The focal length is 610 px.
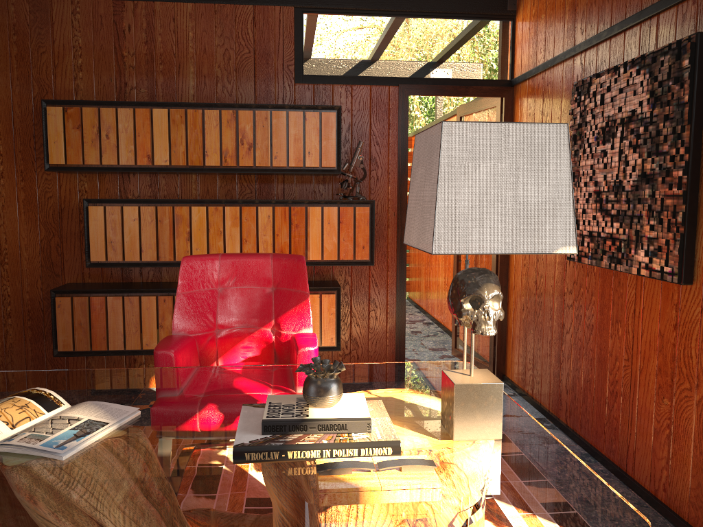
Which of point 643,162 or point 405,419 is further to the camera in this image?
point 643,162

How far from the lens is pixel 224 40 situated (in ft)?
12.1

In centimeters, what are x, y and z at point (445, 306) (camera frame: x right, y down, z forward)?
(87, 40, 562)

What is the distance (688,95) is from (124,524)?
84.1 inches

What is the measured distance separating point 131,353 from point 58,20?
200cm

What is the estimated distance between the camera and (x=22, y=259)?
12.1 ft

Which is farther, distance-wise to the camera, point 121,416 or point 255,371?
point 255,371

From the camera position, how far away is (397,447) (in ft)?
4.40

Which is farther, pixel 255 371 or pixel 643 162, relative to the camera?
pixel 643 162

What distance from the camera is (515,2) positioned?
384 cm

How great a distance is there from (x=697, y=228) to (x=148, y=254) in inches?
107

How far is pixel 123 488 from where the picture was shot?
120 cm

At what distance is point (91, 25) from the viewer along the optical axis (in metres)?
3.60

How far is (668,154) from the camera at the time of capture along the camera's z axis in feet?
7.27

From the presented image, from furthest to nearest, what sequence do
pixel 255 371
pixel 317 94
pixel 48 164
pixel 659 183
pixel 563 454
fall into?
pixel 317 94 > pixel 48 164 > pixel 659 183 > pixel 255 371 > pixel 563 454

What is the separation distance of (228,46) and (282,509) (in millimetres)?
3182

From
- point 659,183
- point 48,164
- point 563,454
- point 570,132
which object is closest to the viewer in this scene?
point 563,454

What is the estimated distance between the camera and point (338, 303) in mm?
3630

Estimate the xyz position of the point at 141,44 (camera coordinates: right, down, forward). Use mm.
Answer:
(-1255, -1312, 3643)

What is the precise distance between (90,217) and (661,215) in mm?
2852

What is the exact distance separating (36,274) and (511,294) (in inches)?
117

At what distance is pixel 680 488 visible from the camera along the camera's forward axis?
2.26 m

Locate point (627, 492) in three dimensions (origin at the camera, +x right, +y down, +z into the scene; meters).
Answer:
(1.15, 0.95, 2.53)
